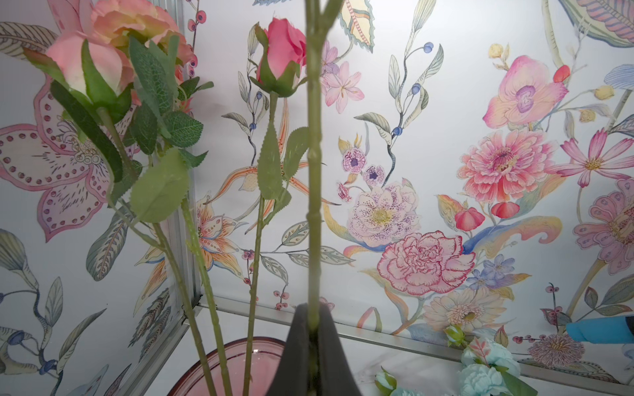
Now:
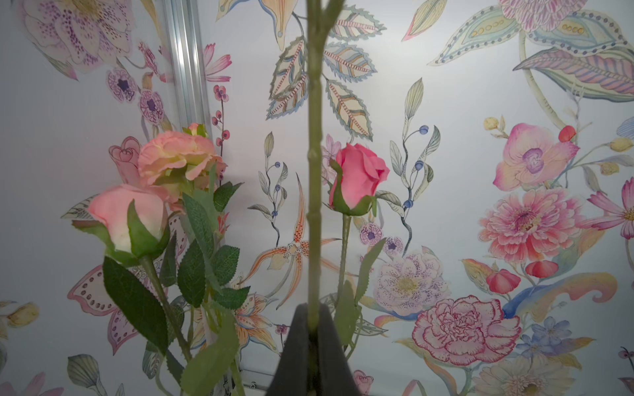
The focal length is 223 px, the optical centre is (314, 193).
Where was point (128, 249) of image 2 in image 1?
moved
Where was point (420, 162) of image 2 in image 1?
[417, 86]
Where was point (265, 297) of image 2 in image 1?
[234, 220]
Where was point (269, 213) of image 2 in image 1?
[247, 125]
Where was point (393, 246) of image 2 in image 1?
[375, 175]
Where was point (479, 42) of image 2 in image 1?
out of view
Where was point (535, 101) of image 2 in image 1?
[542, 32]
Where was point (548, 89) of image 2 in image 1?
[558, 20]
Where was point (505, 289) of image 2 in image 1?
[469, 227]
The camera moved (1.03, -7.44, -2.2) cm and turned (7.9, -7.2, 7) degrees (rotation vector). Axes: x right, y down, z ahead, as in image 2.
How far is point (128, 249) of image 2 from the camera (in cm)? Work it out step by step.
Same point in image 1: it moved, so can't triangulate
Depth ≈ 15.7 cm
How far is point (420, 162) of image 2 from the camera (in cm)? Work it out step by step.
Same point in image 1: (417, 86)
Lens distortion: small, but non-square pixels can throw off triangulation
Depth ≈ 32.9 cm
